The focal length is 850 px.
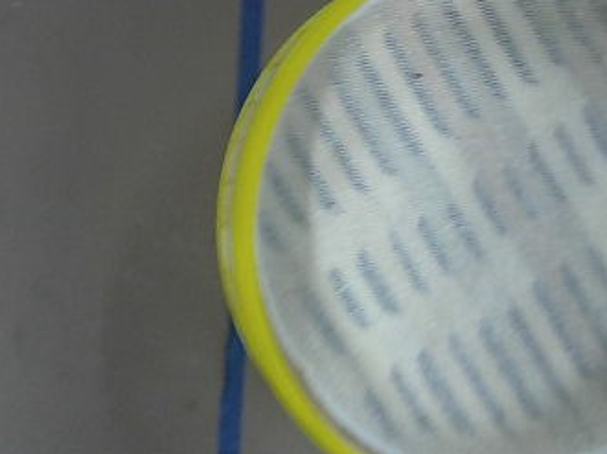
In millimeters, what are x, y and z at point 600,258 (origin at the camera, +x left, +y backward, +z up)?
(-128, -380, -13)

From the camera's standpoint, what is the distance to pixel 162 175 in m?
0.36

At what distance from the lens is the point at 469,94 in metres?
0.36

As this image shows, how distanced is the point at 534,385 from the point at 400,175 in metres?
0.11

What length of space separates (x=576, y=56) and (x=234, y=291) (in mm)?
177

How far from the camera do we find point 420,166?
36.5 centimetres

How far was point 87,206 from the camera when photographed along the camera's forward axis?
0.36 meters

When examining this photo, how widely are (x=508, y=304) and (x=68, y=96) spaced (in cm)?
20.9

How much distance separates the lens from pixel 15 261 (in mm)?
357

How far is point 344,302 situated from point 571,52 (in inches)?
5.62

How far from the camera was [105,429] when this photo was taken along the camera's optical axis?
0.37 metres

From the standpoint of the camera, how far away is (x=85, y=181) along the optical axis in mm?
359

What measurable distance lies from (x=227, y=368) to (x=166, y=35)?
148 millimetres

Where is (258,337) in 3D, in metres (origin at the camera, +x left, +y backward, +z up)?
(0.017, -0.323, -0.041)

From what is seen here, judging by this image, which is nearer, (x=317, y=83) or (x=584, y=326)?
(x=317, y=83)

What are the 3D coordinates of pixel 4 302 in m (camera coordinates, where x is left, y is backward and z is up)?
(0.128, -0.358, -0.032)

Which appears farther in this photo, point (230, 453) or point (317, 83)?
point (230, 453)

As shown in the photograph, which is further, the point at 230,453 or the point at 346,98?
the point at 230,453

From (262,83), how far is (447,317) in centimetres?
12.8

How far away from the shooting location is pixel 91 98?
1.168 feet

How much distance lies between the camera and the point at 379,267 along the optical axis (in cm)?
36.7
